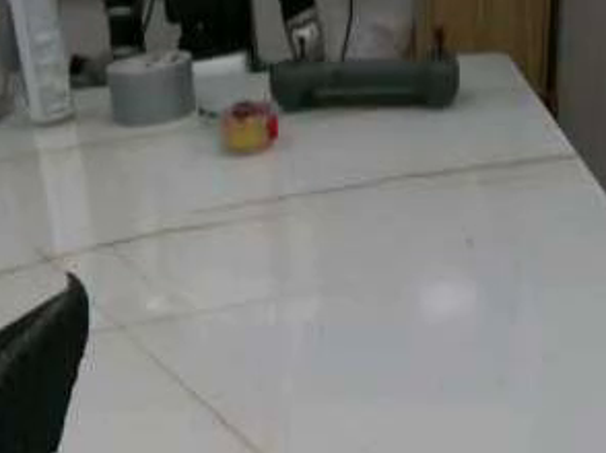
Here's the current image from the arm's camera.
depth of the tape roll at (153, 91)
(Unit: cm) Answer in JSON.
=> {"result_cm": 79.3}
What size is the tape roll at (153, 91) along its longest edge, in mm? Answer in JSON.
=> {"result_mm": 98}
